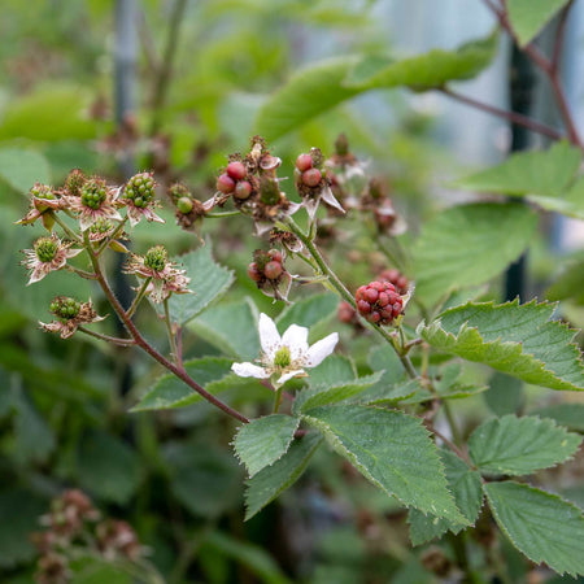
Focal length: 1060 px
1. Who's farther from the camera here, the unripe red blackberry near (379, 303) or the dark vertical post near (518, 144)?
Options: the dark vertical post | the unripe red blackberry
the dark vertical post
2. Quick one: the green stem near (170, 332) nearer the lens than point (426, 282)?
Options: No | Yes
Yes
3. What depth would a depth sensor at the camera report for point (312, 138)?
Options: 67 centimeters | 140 centimeters | 32 centimeters | 15 centimeters
67 centimeters
4. how far away is point (513, 327) from the camera in this shot
Options: 30 centimeters | 61 centimeters
30 centimeters
5. Now find how far point (312, 138) is from the green stem near (170, 332).
Options: 112 centimeters | 194 centimeters | 65 centimeters | 38 centimeters
38 centimeters
6. Tell me how far into the scene point (318, 182) sits, measured from the camera.
Options: 122 centimeters | 59 centimeters | 29 centimeters
29 centimeters
7. How far is it from the dark vertical post near (518, 144) over to the unripe red blackberry near (379, 303)?
Options: 46 centimeters | 168 centimeters | 88 centimeters | 24 centimeters
24 centimeters
